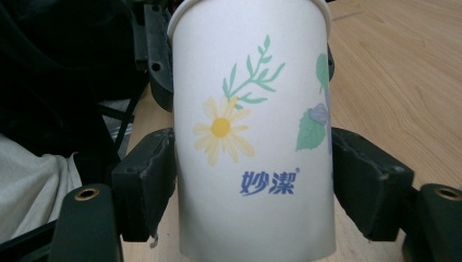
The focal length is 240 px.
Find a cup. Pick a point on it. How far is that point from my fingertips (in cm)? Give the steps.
Where the fingertips would meet: at (249, 144), depth ≈ 11.2 cm
Cup: at (251, 135), depth ≈ 7.3 cm
Ahead = object depth − fingertip depth = 7.3 − 11.2 = -3.9 cm
Right of the fingertips ≈ -0.3 cm
Down from the fingertips ≈ -0.5 cm
Straight-line distance = √(ahead² + right² + down²) = √((-3.9)² + (-0.3)² + (-0.5)²) = 3.9 cm
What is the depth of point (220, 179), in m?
0.074
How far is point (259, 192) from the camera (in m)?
0.072
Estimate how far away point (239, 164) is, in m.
0.073
